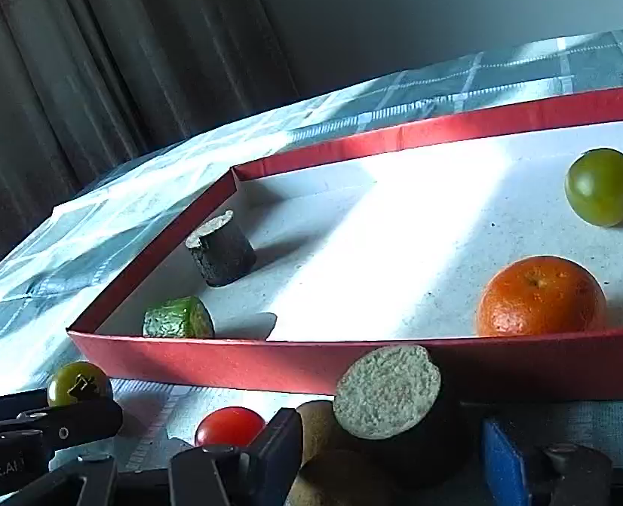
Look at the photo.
Operator: What's the distance from my viewpoint to the dark cut chunk near (220,249)?
a) 0.194m b) 0.318m
Robot: b)
Operator: Depth estimate for the red cherry tomato near (228,427), please.
a) 0.107m b) 0.192m c) 0.342m
Robot: b)
Operator: Where along the depth axis is the orange near (541,297), counting from the camera?
a) 0.162m b) 0.250m c) 0.068m d) 0.105m
Robot: a)
Operator: Which is farther from the spot the photo was taken from, the spot at (274,194) or the red tray near (547,368)?
a) the spot at (274,194) b) the red tray near (547,368)
Robot: a)
Operator: Distance, the red tray near (547,368) to the orange near (541,297)?
Robot: 0.023m.
